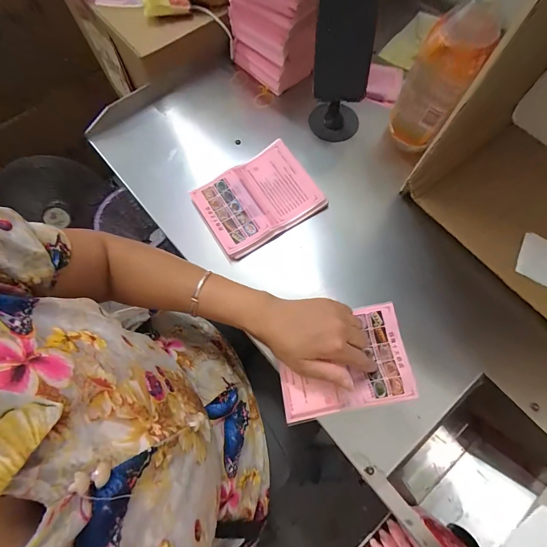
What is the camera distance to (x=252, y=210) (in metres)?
0.425

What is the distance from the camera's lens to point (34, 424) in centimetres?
15.6

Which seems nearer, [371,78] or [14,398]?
[14,398]

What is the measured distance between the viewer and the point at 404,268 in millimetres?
515

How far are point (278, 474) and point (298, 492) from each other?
0.078 meters

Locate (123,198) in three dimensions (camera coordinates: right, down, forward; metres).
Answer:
(-0.505, -0.251, 0.987)

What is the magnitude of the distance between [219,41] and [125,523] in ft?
2.078

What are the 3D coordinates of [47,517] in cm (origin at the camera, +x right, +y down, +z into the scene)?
(-11.1, 11.9, 14.4)

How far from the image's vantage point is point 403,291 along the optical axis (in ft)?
1.739

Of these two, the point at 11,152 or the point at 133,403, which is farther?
the point at 11,152

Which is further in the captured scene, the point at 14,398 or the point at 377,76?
the point at 377,76

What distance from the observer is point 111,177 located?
0.934 m

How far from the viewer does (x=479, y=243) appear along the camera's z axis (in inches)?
16.89

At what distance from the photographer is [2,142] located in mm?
852

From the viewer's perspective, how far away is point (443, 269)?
1.535 ft

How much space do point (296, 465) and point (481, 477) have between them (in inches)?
24.17

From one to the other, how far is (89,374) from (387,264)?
0.481 meters

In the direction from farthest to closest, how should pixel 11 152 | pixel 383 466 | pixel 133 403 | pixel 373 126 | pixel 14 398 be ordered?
pixel 11 152, pixel 373 126, pixel 383 466, pixel 133 403, pixel 14 398

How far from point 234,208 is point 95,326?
253 millimetres

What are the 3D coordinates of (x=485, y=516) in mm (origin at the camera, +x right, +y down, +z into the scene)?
(305, 350, 423)

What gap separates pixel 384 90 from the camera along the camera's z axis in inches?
20.56

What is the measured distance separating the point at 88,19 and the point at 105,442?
0.720m

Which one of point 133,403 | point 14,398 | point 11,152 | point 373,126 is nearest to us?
point 14,398
